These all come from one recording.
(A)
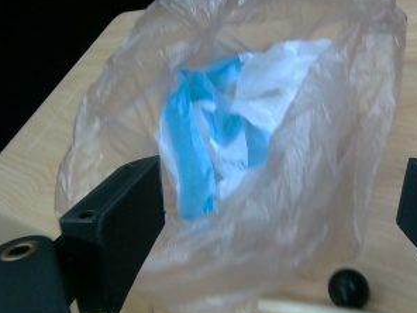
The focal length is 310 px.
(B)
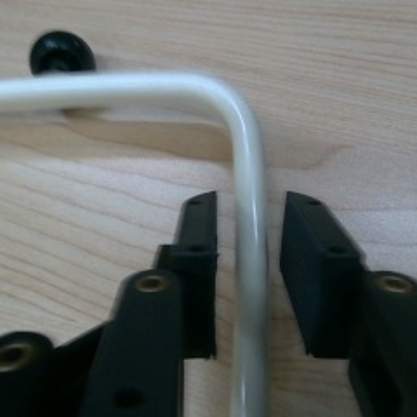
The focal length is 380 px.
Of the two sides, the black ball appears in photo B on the left.
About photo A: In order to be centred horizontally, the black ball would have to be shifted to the left.
